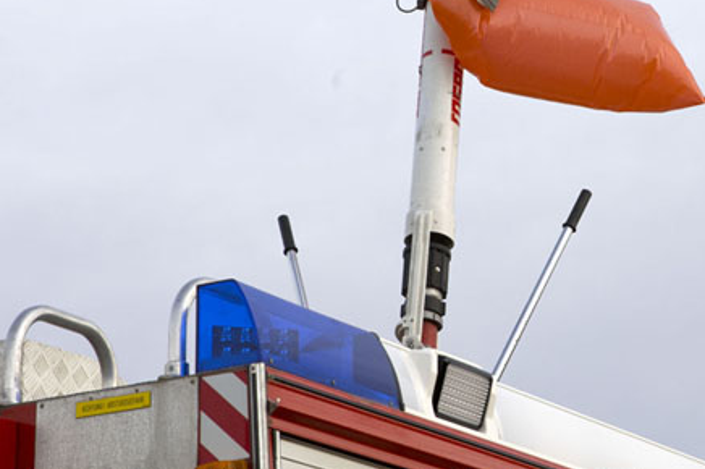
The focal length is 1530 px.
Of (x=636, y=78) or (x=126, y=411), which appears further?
(x=636, y=78)

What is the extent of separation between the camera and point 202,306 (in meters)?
6.62

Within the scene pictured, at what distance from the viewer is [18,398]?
262 inches

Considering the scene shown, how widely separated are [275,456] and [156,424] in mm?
525

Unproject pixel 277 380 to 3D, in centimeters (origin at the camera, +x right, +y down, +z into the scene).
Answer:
(-31, 60, 623)

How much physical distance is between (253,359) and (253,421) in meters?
0.48

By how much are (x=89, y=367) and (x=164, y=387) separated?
7.39 ft

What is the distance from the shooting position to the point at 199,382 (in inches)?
245

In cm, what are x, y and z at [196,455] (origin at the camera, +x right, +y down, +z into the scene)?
(-62, 88, 612)

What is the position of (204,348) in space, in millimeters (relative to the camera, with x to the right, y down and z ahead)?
(-636, 490, 6573)

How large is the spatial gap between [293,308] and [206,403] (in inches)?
32.7

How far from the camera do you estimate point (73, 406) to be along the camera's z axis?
6.47 m

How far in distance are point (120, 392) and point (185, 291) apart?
52cm

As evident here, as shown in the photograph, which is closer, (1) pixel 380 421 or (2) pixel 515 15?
(1) pixel 380 421

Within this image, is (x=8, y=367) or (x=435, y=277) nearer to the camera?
(x=8, y=367)

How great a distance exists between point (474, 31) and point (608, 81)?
44.9 inches

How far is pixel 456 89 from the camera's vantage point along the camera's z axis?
11273mm

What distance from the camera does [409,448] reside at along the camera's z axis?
6902mm

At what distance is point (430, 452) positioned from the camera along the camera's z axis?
7.03 meters

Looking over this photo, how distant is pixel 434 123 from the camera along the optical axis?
11.1 m

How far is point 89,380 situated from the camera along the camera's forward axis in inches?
332
